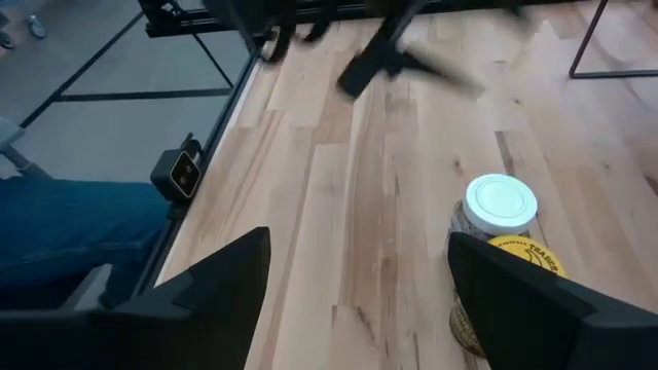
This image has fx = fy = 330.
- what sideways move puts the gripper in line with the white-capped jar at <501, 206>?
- For the white-capped jar at <501, 206>: 10.2 centimeters right.
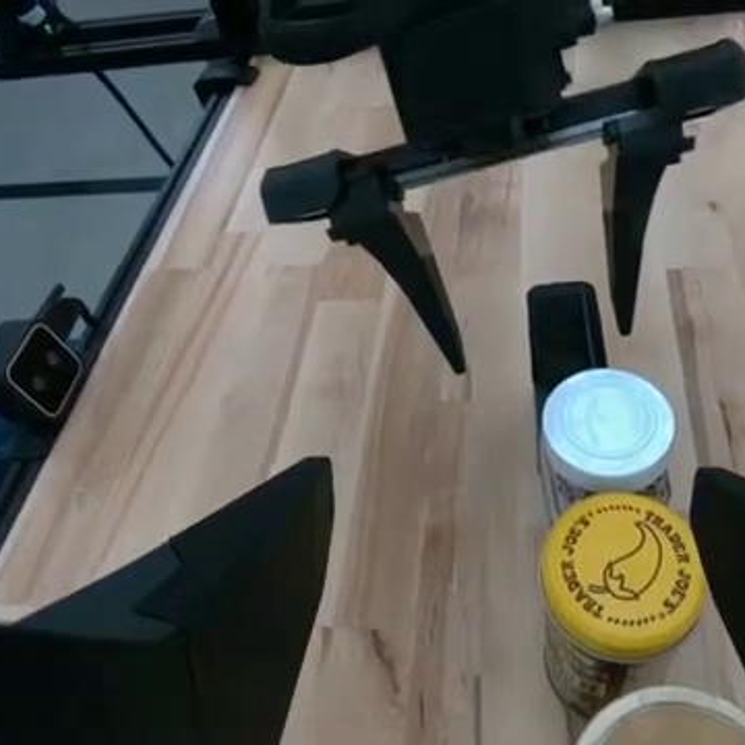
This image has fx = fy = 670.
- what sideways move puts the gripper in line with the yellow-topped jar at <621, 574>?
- For the yellow-topped jar at <621, 574>: 3.9 centimeters right.
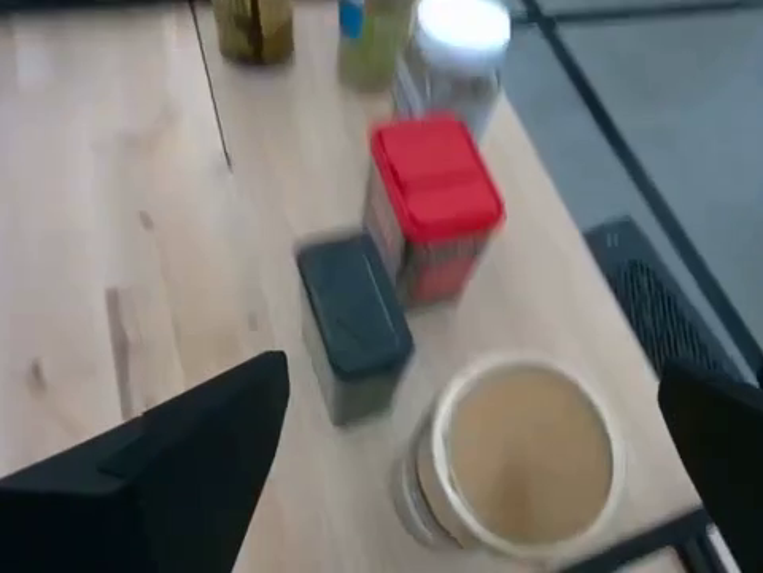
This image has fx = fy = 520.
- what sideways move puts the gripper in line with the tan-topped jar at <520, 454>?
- For the tan-topped jar at <520, 454>: 1.6 centimeters right.
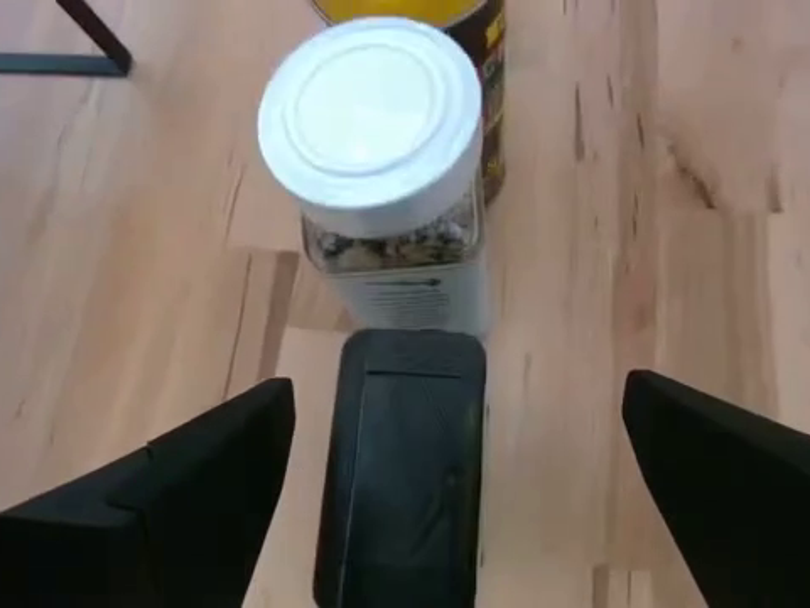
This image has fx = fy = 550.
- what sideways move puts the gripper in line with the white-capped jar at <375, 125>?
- For the white-capped jar at <375, 125>: 1.7 centimeters left.
